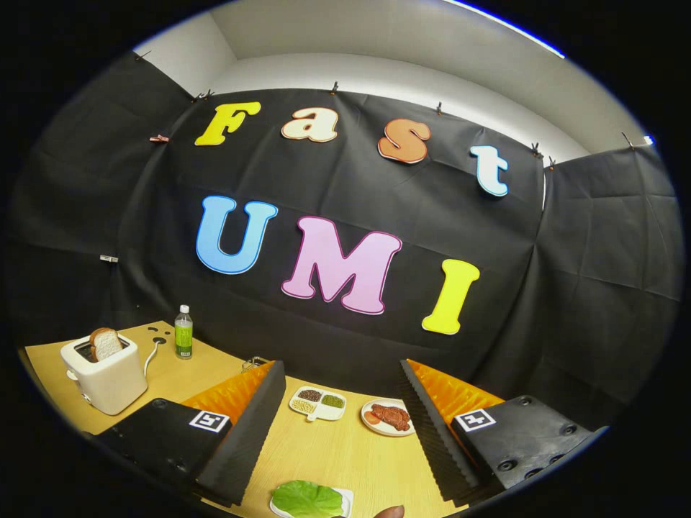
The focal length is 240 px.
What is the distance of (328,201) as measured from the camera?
0.782m

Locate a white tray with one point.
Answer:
[347, 497]

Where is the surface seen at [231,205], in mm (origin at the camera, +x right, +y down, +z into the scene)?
(-430, -236, 800)

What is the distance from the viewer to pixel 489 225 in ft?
2.483

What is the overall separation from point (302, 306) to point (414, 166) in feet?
2.270

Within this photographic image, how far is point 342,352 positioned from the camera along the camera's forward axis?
749 millimetres

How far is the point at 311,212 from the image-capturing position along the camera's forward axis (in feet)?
2.569

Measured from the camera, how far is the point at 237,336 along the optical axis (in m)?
0.775

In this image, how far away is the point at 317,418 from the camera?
489mm

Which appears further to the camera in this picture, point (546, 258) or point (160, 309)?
point (160, 309)

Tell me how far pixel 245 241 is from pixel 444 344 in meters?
0.828

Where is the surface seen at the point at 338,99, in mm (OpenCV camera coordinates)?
(-31, -805, 807)

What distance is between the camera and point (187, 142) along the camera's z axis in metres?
0.834

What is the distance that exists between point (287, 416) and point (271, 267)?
545mm

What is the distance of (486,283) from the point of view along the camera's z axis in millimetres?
749

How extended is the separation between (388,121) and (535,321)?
1093mm
